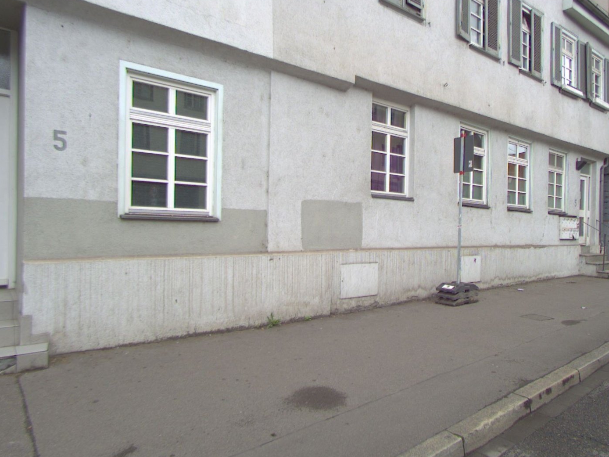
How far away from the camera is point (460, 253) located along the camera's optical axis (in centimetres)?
775

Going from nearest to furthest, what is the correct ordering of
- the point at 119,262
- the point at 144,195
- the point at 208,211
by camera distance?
the point at 119,262
the point at 144,195
the point at 208,211

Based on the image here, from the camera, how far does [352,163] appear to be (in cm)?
701

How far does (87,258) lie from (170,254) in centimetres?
87

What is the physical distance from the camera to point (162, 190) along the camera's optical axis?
215 inches

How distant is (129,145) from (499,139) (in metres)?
7.86

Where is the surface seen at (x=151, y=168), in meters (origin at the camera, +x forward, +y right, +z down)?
(5.36, -1.82, -0.68)

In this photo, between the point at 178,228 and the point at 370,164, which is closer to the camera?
the point at 178,228

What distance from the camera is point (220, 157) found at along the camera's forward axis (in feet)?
18.8

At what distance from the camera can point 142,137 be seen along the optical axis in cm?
527

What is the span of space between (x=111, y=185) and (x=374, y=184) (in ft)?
14.6

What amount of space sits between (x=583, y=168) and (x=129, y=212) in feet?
40.8

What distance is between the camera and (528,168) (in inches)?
414

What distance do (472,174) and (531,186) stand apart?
2.50m

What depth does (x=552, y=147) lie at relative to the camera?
36.9ft

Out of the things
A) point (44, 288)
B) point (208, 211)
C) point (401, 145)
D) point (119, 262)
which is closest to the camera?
point (44, 288)

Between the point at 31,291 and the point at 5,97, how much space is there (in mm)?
2305

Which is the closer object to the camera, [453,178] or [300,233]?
[300,233]

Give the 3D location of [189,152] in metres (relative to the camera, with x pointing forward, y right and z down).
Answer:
(5.56, -1.42, -0.90)

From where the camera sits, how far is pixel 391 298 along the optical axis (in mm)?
7362

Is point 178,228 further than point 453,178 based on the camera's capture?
No

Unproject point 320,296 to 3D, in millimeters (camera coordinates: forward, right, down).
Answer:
(6415, 238, 964)

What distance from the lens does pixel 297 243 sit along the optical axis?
20.9ft
